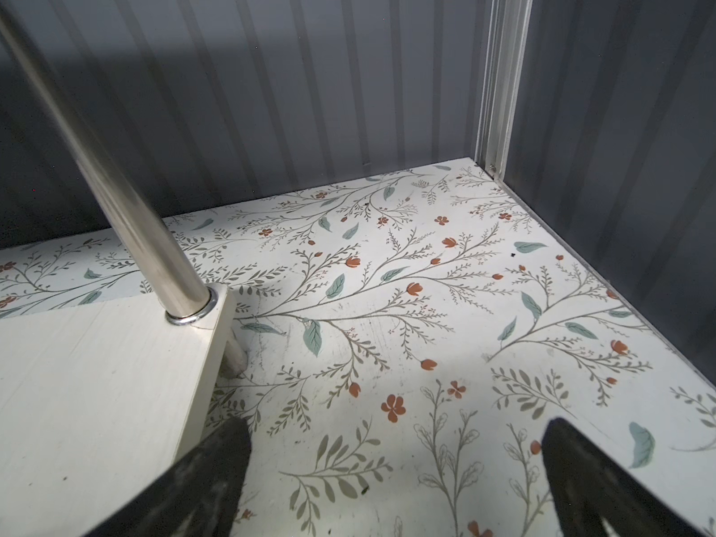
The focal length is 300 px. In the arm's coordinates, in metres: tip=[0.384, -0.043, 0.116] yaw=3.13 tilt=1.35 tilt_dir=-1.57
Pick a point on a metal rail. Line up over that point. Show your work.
Metal rail: pixel (157, 254)
Spot straight below the gripper: (403, 526)
Offset right in the picture ~ -0.128 m
Offset up in the picture ~ 0.089 m
Picture right, in the arm's axes = (cos(yaw), sin(yaw)) = (cos(3.13), sin(3.13)) = (-1.000, 0.012)
Picture up, in the arm's axes = (-sin(yaw), cos(yaw)) = (-0.012, -1.000)
Move = offset right * picture right + offset up * picture up = -0.128 * (-1.000, 0.012) + 0.089 * (-0.012, -1.000) = (0.127, -0.091) m
New position = tip + move = (0.384, -0.043) + (0.127, -0.091) = (0.511, -0.134) m
Distance to move = sqrt(0.127**2 + (-0.091)**2) = 0.156 m
Lined up already (within 0.02 m)? 0.156 >= 0.02, so no
